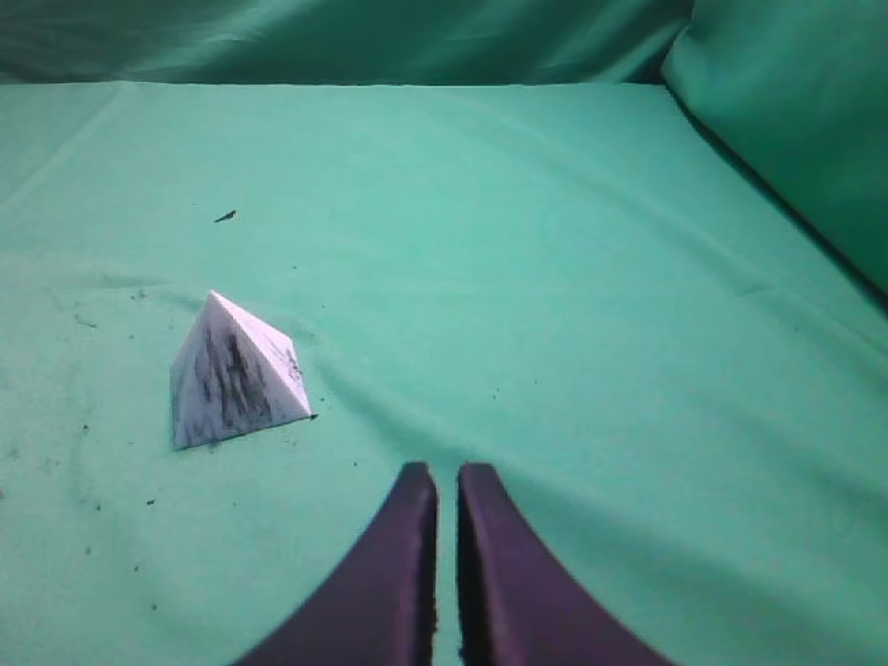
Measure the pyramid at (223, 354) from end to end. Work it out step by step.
True span ≈ 6.5 cm
Endpoints: (209, 296), (244, 433)
Apparent span = √((244 - 209)² + (433 - 296)²) = 141 px
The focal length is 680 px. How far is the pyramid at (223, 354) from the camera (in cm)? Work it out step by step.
Distance = focal length × true span / apparent span = 680 × 6.5 / 141 = 31.3 cm
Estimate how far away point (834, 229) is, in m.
0.430
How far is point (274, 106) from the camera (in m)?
0.635
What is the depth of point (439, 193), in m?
0.498
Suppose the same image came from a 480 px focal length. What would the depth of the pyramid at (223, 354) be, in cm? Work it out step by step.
Distance = focal length × true span / apparent span = 480 × 6.5 / 141 = 22.1 cm
